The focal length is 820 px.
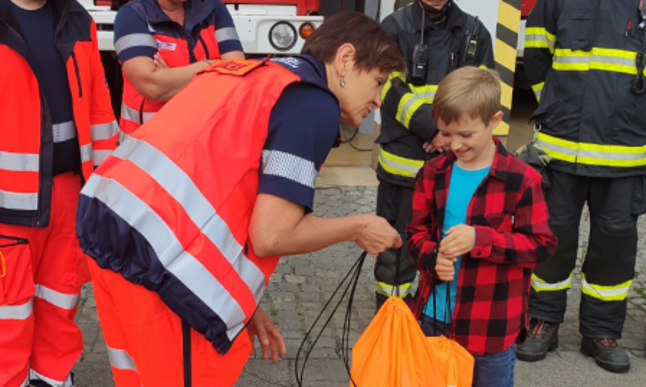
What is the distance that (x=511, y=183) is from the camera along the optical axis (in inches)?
104

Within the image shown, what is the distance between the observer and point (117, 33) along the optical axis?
3478mm

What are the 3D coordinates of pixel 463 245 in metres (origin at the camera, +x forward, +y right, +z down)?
(2.46, 0.41, 0.15)

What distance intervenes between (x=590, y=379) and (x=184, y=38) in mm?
2483

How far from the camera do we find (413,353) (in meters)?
2.42

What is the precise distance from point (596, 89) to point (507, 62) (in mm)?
2760

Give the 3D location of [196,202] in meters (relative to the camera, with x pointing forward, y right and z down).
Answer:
(1.92, -0.30, 0.02)

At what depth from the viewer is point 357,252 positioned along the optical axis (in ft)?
18.3

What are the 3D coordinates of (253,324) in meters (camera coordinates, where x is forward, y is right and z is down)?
(2.37, -0.20, 0.38)

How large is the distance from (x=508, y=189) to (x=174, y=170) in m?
1.17

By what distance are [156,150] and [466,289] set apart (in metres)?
1.20

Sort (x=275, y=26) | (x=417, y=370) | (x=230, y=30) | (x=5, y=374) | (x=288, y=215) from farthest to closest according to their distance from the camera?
(x=275, y=26) > (x=230, y=30) > (x=5, y=374) > (x=417, y=370) > (x=288, y=215)

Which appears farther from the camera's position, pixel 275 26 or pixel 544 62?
pixel 275 26

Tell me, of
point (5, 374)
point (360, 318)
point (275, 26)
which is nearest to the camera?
point (5, 374)

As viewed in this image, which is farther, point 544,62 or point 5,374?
point 544,62

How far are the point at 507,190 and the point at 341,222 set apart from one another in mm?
769

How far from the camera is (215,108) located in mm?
1954

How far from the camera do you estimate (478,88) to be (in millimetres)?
2497

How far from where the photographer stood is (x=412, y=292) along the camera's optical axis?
490 cm

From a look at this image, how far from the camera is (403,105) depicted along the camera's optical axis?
401cm

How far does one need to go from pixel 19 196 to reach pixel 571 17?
2.69 m

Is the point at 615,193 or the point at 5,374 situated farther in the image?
the point at 615,193

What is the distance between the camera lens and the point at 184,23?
3.60 metres
